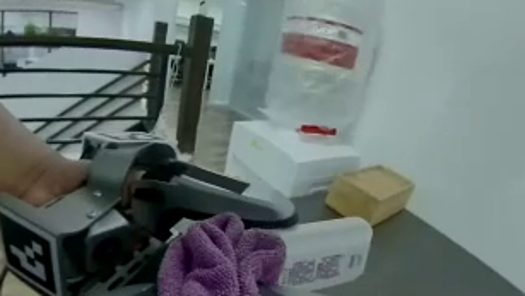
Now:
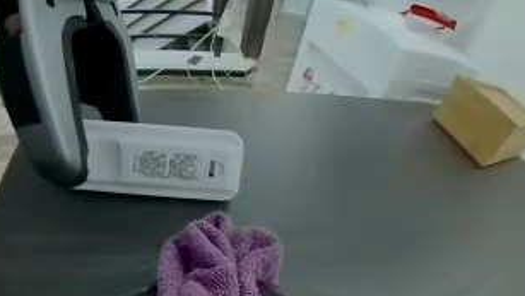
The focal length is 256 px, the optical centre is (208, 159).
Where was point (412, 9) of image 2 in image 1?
[302, 128]
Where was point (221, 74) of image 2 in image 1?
hidden
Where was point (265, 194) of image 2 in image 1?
hidden
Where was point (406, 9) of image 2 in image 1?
[298, 128]
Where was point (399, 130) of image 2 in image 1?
[299, 221]
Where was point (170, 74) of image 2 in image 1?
hidden
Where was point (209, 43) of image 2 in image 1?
hidden
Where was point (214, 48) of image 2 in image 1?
hidden
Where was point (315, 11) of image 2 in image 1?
[235, 132]
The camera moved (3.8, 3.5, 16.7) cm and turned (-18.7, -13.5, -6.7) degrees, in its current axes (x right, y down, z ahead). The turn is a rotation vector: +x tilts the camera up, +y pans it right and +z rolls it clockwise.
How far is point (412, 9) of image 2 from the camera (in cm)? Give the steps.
Match in image 1: (302, 128)
Lens distortion: too large to triangulate
Depth ~ 35.2 cm
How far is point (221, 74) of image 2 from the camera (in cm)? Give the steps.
Match in image 1: hidden, so can't triangulate
Depth ~ 196.8 cm
